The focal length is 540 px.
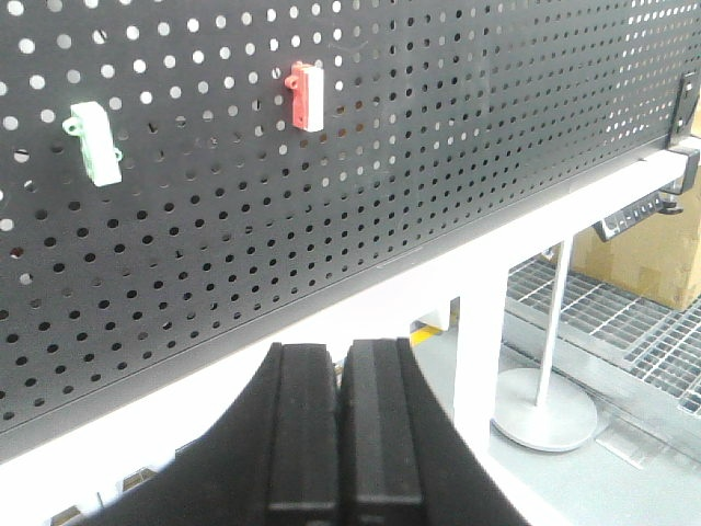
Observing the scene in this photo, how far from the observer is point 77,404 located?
323 millimetres

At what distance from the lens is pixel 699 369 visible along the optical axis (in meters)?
1.325

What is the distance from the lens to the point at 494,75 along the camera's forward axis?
0.441 meters

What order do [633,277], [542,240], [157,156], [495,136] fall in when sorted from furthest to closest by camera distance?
1. [633,277]
2. [542,240]
3. [495,136]
4. [157,156]

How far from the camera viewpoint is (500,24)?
424mm

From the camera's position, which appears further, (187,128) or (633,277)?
(633,277)

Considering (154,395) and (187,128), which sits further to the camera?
(154,395)

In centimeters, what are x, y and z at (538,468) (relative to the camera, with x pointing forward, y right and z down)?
(126.5, 46.4, 53.4)

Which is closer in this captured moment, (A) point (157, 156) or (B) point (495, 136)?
(A) point (157, 156)

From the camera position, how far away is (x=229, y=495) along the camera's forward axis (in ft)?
0.210

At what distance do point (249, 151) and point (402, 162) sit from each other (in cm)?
13.4

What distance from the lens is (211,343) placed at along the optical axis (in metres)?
0.367

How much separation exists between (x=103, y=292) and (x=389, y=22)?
246 mm

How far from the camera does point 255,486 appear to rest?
67mm

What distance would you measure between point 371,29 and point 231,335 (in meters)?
0.227

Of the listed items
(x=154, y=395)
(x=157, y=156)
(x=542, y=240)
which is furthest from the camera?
(x=542, y=240)

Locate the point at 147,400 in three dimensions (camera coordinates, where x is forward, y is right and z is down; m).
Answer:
(0.352, -0.125, 0.105)

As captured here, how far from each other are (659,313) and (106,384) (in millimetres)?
1474

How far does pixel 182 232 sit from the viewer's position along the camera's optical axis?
0.322m

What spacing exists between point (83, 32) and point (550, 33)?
38.0 cm

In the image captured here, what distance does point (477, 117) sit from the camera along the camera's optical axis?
447 mm

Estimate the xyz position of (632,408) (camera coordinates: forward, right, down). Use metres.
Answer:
(1.344, 0.725, 0.418)

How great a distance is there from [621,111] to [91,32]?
548 mm
